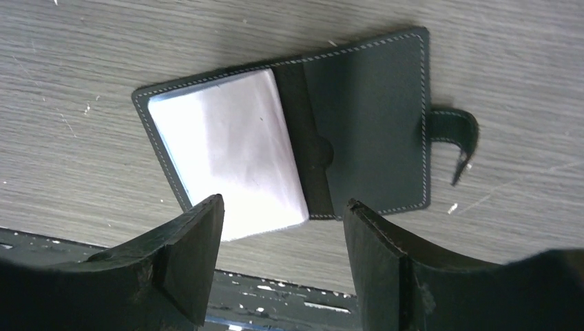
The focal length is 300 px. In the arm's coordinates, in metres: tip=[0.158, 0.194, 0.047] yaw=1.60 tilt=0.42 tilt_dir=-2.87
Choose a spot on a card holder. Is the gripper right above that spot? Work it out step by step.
Card holder: pixel (366, 124)
Spot straight below the gripper: (287, 179)
Gap right in the image ≈ 0.041 m
Gap up in the image ≈ 0.035 m
Image right, in the arm's axes = (cos(yaw), sin(yaw)) = (cos(1.60), sin(1.60)) = (-0.029, 1.000)
Image up, in the arm's axes = (-sin(yaw), cos(yaw)) = (-1.000, -0.029)
Move = gap right × image right + gap up × image up = 0.041 × (-0.029, 1.000) + 0.035 × (-1.000, -0.029) = (-0.036, 0.040) m
Goal = tip + move = (0.158, 0.194) + (-0.036, 0.040) = (0.122, 0.234) m
Distance to move = √((-0.036)² + 0.040²) = 0.054 m
Lined up (within 0.02 m)? 0.054 ≥ 0.02, so no
